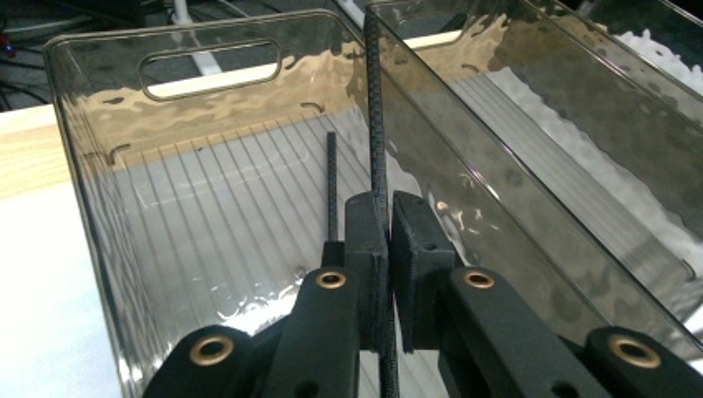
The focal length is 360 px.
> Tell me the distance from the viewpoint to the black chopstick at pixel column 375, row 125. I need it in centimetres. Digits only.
11.6
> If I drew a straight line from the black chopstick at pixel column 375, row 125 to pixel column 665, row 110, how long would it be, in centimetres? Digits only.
26.4
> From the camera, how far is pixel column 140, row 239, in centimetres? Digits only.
19.7
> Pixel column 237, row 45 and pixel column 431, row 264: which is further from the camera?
pixel column 237, row 45
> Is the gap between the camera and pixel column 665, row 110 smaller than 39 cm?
Yes
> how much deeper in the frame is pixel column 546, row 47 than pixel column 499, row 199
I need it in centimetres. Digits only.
14.4
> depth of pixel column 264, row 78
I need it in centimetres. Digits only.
24.3
